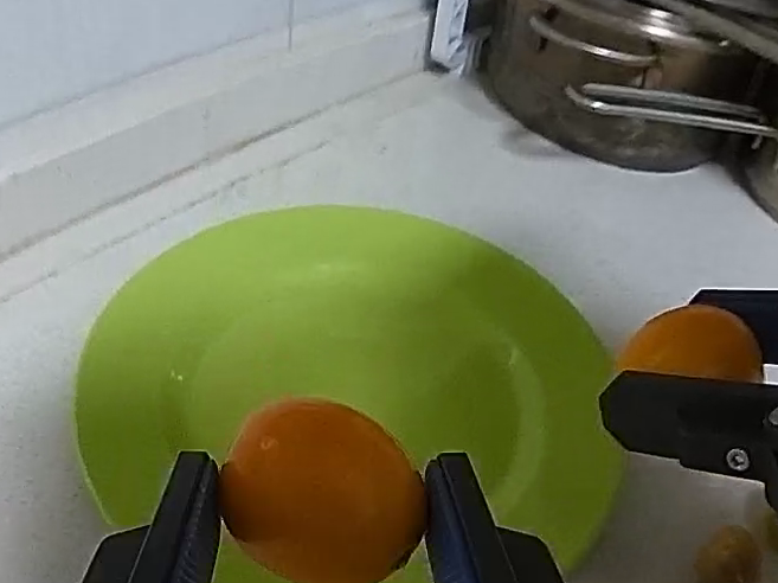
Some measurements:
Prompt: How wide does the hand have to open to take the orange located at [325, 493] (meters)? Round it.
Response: 0.03 m

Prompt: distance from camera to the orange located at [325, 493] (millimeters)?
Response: 104 mm

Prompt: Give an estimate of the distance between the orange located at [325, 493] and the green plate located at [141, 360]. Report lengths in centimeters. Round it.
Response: 20 cm

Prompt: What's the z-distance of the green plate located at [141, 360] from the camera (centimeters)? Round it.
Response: 29 cm

